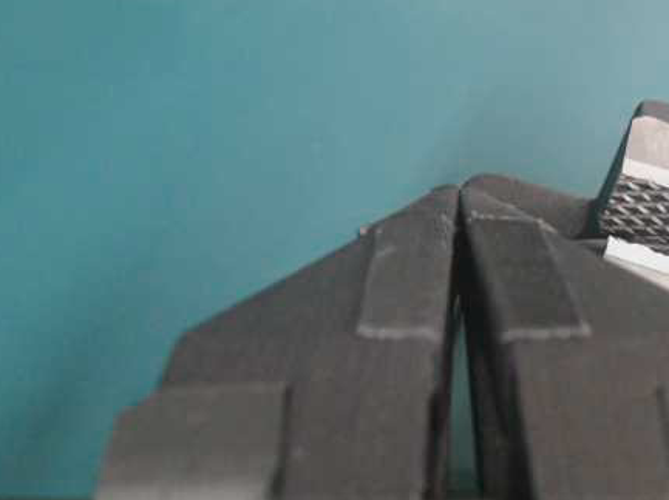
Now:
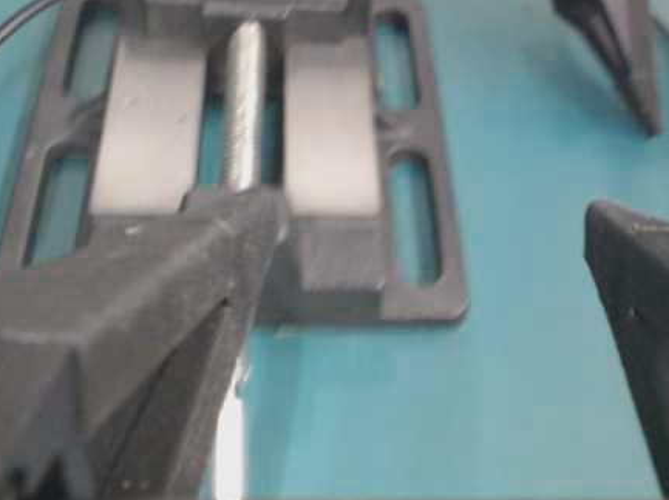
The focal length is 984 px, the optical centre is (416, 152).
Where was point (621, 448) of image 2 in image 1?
out of view
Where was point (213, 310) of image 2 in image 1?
on the gripper
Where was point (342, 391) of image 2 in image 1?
out of view
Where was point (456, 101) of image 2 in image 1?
out of view
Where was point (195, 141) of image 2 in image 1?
out of view
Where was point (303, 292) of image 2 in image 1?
out of view
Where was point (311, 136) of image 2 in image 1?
out of view
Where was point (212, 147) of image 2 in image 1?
out of view
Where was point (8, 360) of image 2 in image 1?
on the gripper
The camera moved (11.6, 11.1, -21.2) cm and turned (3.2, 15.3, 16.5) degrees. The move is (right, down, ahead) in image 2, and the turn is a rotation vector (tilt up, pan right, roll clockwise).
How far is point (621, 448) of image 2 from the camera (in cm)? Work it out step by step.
In image 1: out of view, so can't triangulate
Estimated depth ≈ 33.5 cm
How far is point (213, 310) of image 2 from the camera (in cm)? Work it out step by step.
In image 1: it moves with the camera, so can't triangulate
Estimated depth ≈ 13.6 cm
